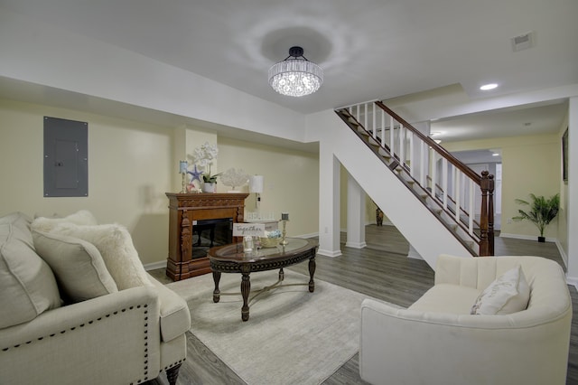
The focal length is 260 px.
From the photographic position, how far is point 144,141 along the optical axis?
375 cm

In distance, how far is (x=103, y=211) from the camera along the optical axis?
134 inches

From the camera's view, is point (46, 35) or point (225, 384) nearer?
point (225, 384)

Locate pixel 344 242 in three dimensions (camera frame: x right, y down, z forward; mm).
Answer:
(1272, 1148, 5910)

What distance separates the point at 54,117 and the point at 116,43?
120 centimetres

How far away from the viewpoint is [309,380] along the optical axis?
1.61m

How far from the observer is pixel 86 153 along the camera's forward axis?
3252 millimetres

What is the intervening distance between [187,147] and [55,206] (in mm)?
1694

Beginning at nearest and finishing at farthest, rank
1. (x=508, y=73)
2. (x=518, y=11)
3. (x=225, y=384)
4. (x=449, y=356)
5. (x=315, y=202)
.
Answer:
(x=449, y=356) < (x=225, y=384) < (x=518, y=11) < (x=508, y=73) < (x=315, y=202)

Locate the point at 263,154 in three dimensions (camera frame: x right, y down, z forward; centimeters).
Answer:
(-54, -80, 538)

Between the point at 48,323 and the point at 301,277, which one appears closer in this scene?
the point at 48,323

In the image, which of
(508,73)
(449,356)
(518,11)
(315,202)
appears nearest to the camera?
(449,356)

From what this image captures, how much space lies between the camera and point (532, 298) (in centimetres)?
118

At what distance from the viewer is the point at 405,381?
1115 millimetres

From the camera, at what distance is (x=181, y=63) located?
10.3 ft

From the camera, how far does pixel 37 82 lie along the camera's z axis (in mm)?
2398

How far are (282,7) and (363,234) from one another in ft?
14.7

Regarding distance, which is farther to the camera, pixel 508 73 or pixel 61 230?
pixel 508 73

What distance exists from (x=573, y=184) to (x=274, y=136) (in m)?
4.21

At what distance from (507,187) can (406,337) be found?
7523 mm

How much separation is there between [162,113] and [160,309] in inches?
104

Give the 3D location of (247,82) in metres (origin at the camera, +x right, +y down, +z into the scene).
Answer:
(-0.58, -1.55, 3.63)

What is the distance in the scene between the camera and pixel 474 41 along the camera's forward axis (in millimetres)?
2527
